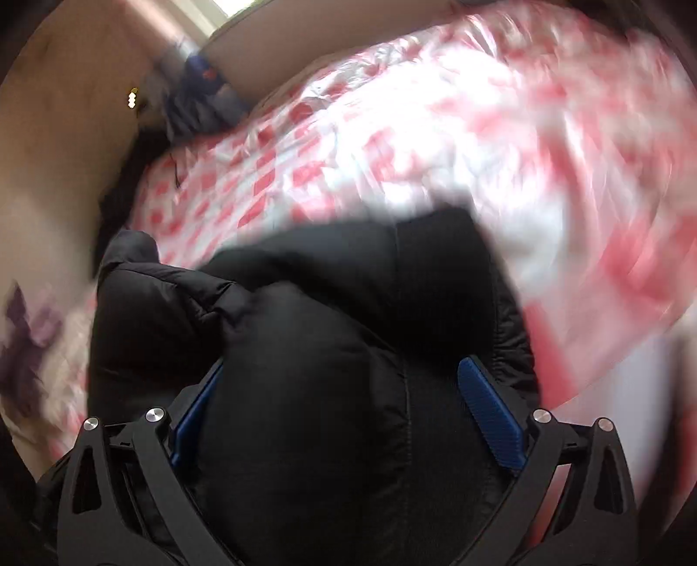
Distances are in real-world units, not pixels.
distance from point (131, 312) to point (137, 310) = 0.5 cm
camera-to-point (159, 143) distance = 79.4 cm
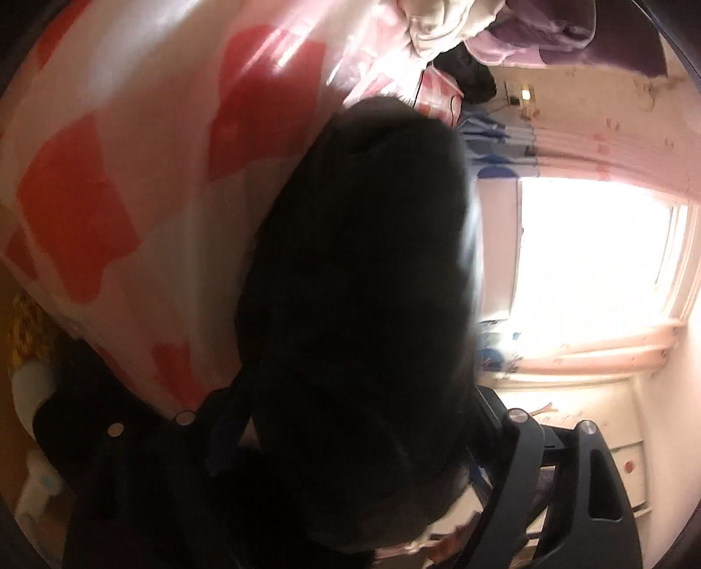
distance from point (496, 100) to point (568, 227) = 75.7 cm
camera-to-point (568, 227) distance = 106.6 cm
